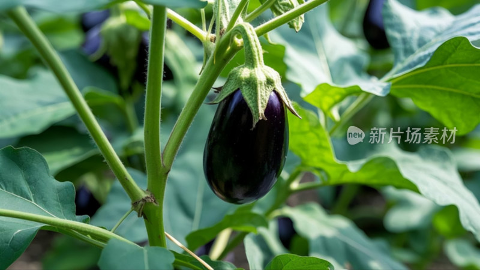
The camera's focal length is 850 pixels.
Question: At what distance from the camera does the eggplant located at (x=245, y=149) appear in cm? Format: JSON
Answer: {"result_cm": 79.0}

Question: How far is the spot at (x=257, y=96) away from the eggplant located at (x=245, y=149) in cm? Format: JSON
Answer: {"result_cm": 5.4}

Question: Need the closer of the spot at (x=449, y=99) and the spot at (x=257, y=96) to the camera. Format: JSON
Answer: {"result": "spot at (x=257, y=96)"}

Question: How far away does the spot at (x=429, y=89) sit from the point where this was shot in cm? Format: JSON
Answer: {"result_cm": 97.0}

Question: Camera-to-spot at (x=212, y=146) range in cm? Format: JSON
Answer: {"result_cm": 80.2}

